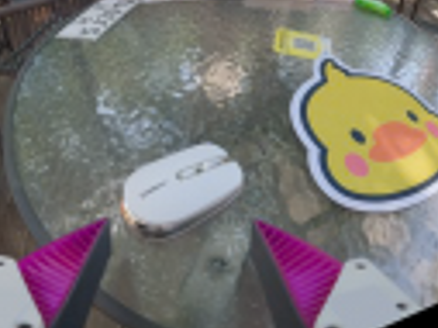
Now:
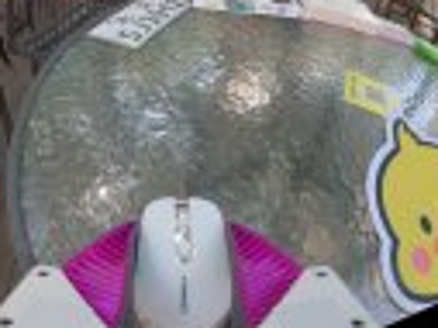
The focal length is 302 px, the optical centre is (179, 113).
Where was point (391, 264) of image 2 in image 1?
[321, 167]
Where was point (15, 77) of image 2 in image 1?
[1, 98]
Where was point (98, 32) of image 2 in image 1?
[63, 34]
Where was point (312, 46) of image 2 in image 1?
[246, 16]
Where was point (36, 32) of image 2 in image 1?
[14, 51]
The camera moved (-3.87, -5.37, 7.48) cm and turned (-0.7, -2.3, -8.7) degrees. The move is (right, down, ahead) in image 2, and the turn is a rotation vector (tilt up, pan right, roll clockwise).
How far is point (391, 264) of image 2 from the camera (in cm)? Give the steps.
Match in image 1: (321, 167)
Lens distortion: too large to triangulate
Depth ≈ 16.9 cm
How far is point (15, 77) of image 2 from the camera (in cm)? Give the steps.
Match in image 1: (1, 98)
Lens distortion: too large to triangulate
Depth ≈ 159.5 cm
